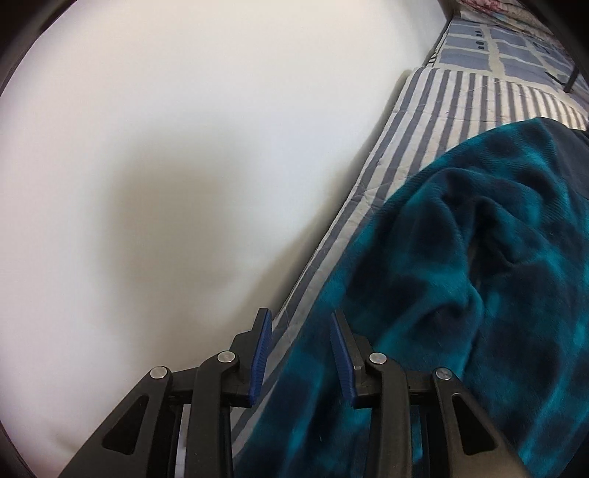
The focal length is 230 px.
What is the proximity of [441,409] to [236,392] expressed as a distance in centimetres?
6.2

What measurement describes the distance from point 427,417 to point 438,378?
0.014 metres

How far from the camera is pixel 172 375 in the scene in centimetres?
6.2

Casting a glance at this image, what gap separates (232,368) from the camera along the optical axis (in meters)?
0.065

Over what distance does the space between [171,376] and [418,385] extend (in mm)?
83

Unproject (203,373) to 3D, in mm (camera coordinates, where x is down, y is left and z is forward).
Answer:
(37, 29, 60)

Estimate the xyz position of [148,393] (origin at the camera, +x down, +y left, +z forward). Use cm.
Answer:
(4.3, 4.6, 4.8)

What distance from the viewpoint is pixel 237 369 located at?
2.66 inches

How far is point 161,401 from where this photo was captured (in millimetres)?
47

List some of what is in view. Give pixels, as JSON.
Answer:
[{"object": "white wall", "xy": [147, 147]}]

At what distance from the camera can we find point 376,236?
0.154 meters

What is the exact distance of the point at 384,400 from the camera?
50 mm

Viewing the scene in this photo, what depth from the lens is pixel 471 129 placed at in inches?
5.65

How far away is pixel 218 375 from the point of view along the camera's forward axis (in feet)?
0.197
